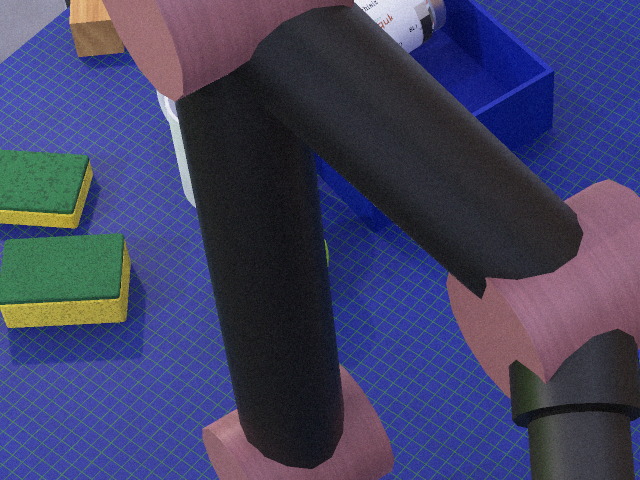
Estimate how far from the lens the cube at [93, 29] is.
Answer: ~172 centimetres
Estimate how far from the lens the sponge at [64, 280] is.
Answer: ~152 centimetres
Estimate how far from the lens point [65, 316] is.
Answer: ~153 centimetres
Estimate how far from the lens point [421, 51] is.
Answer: ~171 centimetres
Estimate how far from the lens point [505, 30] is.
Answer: ~162 centimetres
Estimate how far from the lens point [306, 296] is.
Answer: ~107 centimetres
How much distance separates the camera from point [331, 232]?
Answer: ~158 centimetres
